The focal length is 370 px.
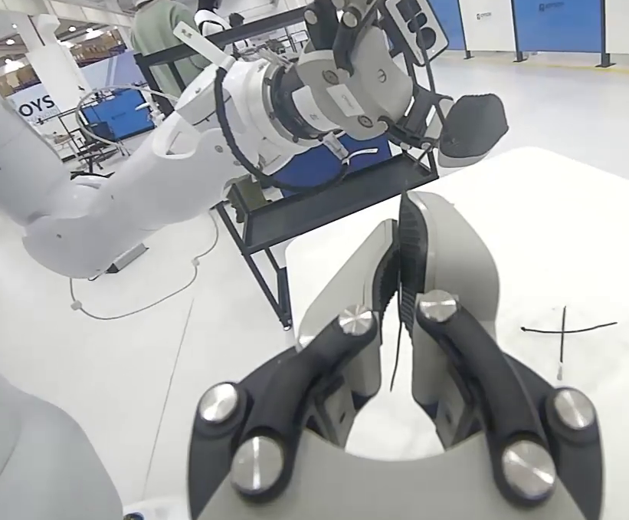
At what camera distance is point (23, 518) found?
1.090 feet

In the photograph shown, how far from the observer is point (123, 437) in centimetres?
162.9

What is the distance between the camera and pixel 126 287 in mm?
2743

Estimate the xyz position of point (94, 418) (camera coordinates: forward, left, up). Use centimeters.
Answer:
(178.6, 92.8, -68.1)

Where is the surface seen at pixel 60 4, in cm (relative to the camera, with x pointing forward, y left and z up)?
(563.1, 386.0, 383.3)

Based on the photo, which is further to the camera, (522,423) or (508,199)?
(508,199)

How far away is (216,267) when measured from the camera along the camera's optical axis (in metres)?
2.510

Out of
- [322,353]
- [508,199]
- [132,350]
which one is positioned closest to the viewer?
[322,353]

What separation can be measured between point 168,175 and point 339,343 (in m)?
0.316

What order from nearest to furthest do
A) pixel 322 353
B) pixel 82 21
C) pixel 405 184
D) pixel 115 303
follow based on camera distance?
pixel 322 353 < pixel 405 184 < pixel 115 303 < pixel 82 21

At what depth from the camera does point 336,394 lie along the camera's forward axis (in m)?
0.085

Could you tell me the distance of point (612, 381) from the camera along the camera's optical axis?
30.2cm

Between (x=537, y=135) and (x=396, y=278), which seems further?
(x=537, y=135)

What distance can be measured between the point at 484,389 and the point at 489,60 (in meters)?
5.350

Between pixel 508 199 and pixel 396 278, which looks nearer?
pixel 396 278

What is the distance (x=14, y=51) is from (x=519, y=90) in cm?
711.0

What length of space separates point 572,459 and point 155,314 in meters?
2.447

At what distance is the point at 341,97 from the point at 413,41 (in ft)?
0.335

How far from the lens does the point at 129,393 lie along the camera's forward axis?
5.992ft

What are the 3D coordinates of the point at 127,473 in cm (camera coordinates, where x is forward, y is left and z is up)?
(147.7, 65.5, -76.3)

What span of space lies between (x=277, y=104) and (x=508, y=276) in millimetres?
372

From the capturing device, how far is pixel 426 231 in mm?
99

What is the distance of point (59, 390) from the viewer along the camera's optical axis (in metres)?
2.045
